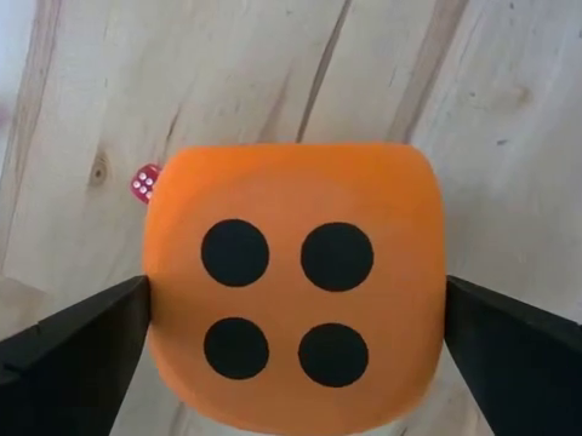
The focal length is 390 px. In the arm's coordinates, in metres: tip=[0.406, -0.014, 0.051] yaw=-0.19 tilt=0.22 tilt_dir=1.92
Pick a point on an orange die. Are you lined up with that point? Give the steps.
Orange die: at (295, 252)
Spot straight below the gripper: (295, 289)
Error right in the picture: about 0.000 m
Error up in the picture: about 0.012 m
Picture right, in the arm's axes = (cos(yaw), sin(yaw)) = (cos(-0.19), sin(-0.19)) = (0.982, -0.189)
Picture up, in the arm's axes = (-sin(yaw), cos(yaw)) = (0.189, 0.982)
Move = error right * picture right + error up * picture up = 0.000 * (0.982, -0.189) + 0.012 * (0.189, 0.982) = (0.002, 0.012) m
Goal = tip + move = (0.406, -0.014) + (0.002, 0.012) = (0.408, -0.002) m
Length of the move = sqrt(0.002^2 + 0.012^2) = 0.012 m
Lined up (within 0.02 m)? 0.012 < 0.02, so yes
